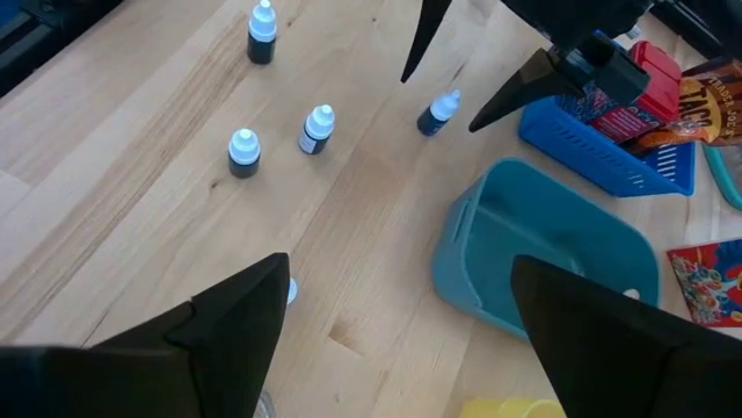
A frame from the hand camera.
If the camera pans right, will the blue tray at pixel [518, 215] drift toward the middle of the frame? yes
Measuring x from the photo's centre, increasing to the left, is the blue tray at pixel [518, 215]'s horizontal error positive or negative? negative
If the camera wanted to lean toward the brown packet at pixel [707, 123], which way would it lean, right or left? right
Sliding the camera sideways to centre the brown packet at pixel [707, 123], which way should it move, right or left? right
